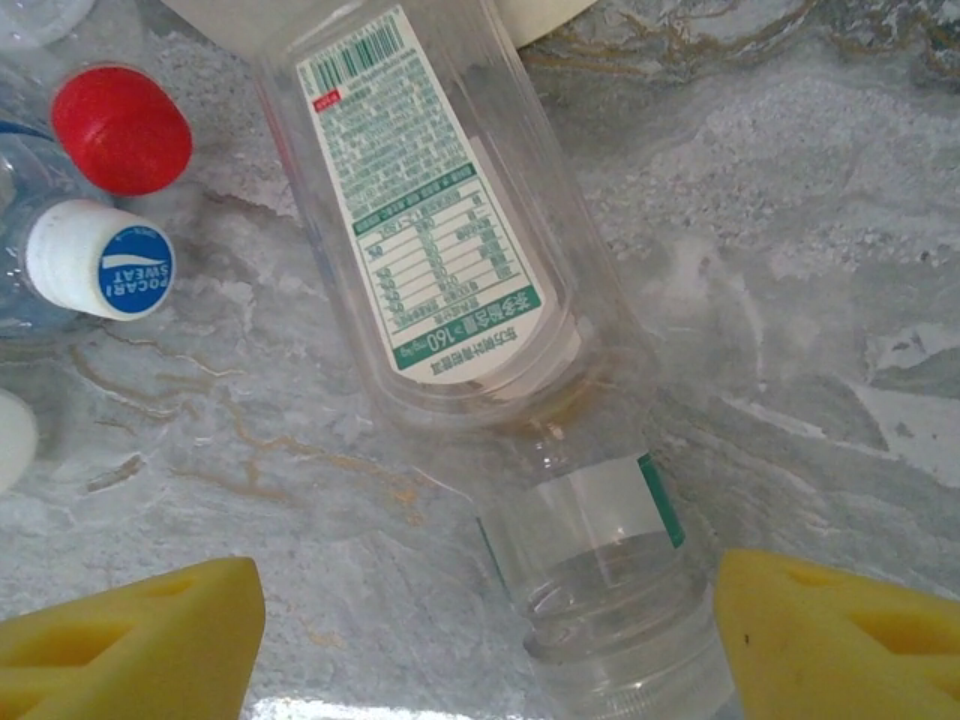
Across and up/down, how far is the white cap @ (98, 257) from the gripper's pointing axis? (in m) left: 0.100 / up: 0.032
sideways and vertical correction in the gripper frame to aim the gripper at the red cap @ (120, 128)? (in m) left: 0.098 / up: 0.062
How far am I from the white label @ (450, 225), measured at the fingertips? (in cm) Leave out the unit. 6.2
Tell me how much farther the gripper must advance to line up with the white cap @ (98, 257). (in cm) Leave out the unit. 7.8
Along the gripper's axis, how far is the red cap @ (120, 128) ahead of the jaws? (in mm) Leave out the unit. 99
